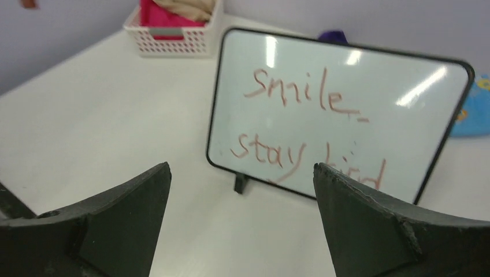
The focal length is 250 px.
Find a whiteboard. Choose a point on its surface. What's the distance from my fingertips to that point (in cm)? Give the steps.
Where the fingertips would meet: at (241, 167), depth ≈ 15.0 cm
Whiteboard: at (351, 107), depth ≈ 30.6 cm
Ahead = object depth - fingertip depth = 30.6 - 15.0 = 15.6 cm
Right of the fingertips ≈ 13.4 cm
Down from the fingertips ≈ -5.7 cm
Total distance = √(ahead² + right² + down²) = √(15.6² + 13.4² + (-5.7)²) = 21.3 cm
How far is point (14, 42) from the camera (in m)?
0.582
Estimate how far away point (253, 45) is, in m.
0.331
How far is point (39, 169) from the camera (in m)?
0.431
